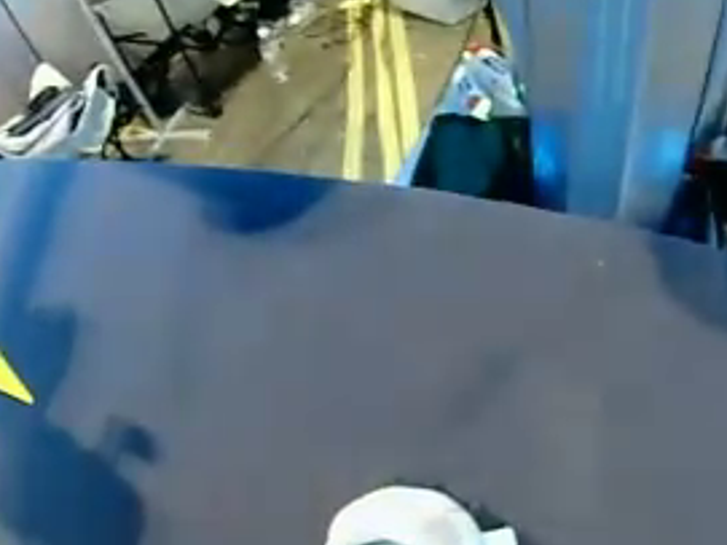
The distance from the camera to the spot at pixel <328, 189> is 476 millimeters.
The spot at pixel <261, 103> lies at a distance from the spot at pixel <556, 146> of about 1384 millimeters.
From the camera's viewpoint, the farther of the spot at pixel <725, 363> and the spot at pixel <261, 103> is the spot at pixel <261, 103>.
The 3D distance between the spot at pixel <685, 46> and the spot at pixel <725, 363> comes to 418 millimeters.
Checking the spot at pixel <556, 146> against the spot at pixel <291, 428>, the one with less depth is the spot at pixel <291, 428>.
From the lens, the spot at pixel <205, 122> is about 1944 millimeters away.
Measured in 3D, the distance from the spot at pixel <205, 122> to the spot at pixel <291, 428> is 1785 millimeters.
